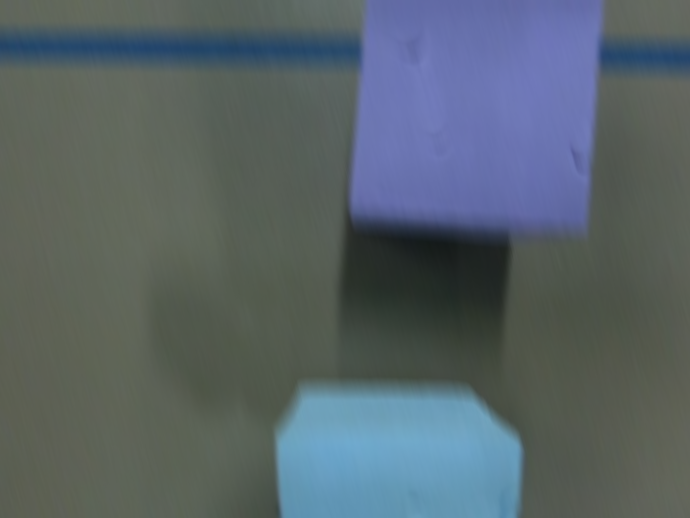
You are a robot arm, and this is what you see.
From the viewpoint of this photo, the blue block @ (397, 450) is 117mm away.
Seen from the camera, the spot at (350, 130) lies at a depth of 188mm.
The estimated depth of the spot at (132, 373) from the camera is 190mm.
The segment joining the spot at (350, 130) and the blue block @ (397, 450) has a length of 117mm.
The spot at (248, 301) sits 189mm from the camera.
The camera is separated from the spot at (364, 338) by 188mm.
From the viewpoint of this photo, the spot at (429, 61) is 127mm away.
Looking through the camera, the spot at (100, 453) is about 191mm away.
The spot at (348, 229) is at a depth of 188mm.
